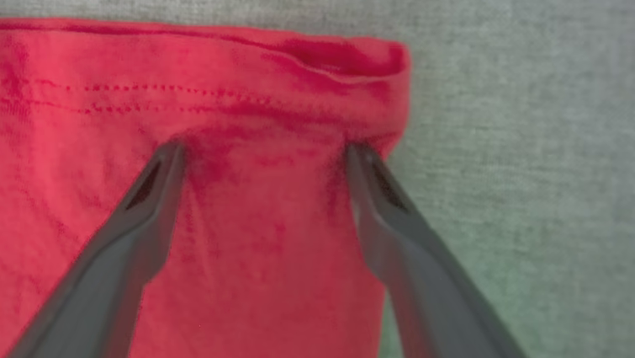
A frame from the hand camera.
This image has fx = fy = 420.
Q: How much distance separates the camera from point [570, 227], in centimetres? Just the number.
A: 11.4
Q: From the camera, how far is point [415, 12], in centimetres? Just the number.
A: 10.4
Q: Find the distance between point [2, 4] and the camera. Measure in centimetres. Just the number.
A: 10.8
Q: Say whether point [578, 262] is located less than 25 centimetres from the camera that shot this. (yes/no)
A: Yes.
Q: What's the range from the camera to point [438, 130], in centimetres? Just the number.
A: 11.0
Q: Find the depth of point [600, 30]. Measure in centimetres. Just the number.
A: 10.3
